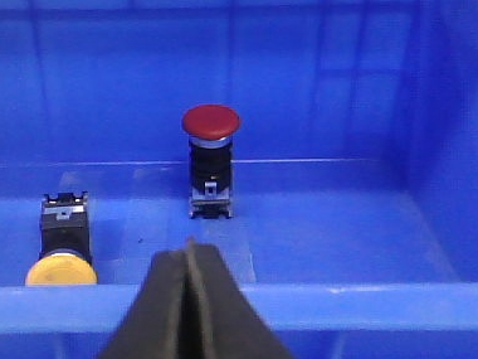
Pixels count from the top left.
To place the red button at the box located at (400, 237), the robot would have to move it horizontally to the right in the image.
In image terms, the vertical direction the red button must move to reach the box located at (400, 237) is down.
